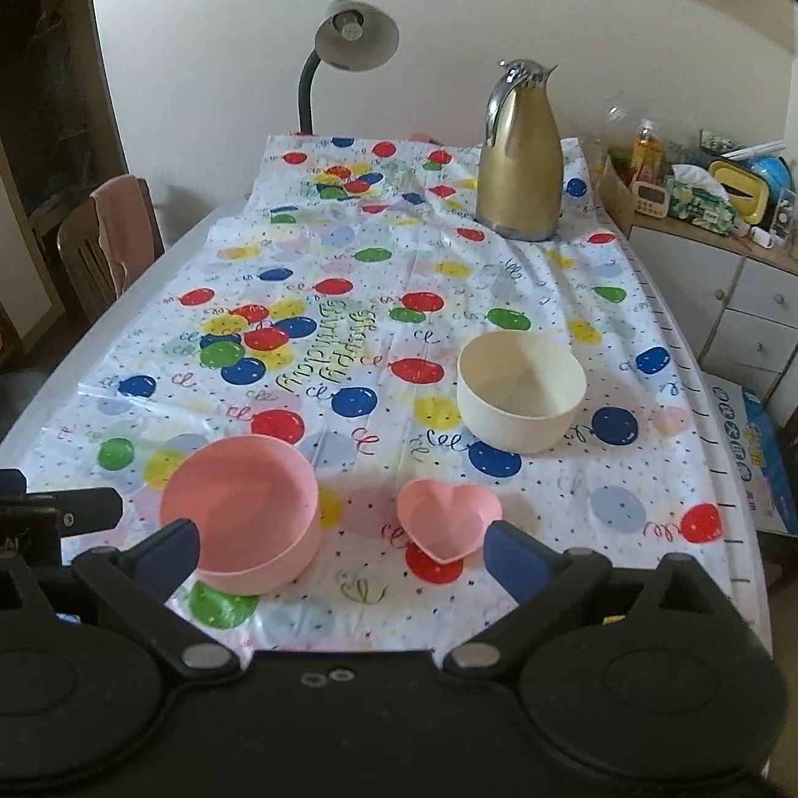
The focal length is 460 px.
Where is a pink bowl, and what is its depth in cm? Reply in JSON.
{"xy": [248, 491], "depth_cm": 34.5}
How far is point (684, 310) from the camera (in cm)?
74.9
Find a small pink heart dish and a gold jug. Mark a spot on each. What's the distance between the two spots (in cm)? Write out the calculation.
Small pink heart dish: at (446, 519), depth ≈ 32.9 cm
Gold jug: at (522, 162), depth ≈ 55.2 cm
Difference across the image ≈ 48.1 cm
Depth difference = 55.2 - 32.9 = 22.3 cm
Distance = √(difference across the image² + depth difference²) = √(48.1² + 22.3²) = 53.0 cm
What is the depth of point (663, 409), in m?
0.38
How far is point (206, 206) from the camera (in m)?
1.18
